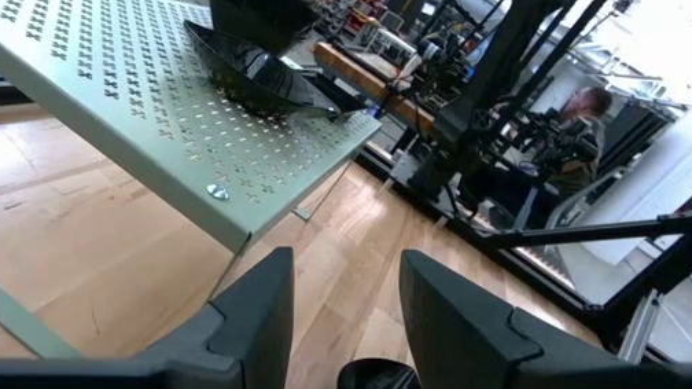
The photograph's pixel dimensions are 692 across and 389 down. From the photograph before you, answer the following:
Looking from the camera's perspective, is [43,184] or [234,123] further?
[43,184]

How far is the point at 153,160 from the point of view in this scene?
17.7 centimetres

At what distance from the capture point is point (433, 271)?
93mm

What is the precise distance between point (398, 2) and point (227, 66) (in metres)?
3.61

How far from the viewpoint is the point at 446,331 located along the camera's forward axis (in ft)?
0.27

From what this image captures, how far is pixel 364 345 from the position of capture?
40.1 centimetres

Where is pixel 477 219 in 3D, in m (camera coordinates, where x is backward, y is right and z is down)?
(-0.946, 0.271, 0.052)

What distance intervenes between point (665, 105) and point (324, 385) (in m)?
4.66

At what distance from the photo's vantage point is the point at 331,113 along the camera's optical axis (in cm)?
37.2

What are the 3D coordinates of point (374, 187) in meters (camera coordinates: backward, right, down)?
(-0.773, 0.047, -0.012)

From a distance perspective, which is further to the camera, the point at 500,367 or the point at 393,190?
the point at 393,190

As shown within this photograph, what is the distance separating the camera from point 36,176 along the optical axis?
13.19 inches

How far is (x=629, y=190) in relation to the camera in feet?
12.40

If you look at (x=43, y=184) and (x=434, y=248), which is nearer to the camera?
(x=43, y=184)

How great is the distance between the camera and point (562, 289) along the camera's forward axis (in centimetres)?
97.2

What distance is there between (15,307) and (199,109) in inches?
6.26

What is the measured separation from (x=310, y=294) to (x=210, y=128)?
0.23 metres
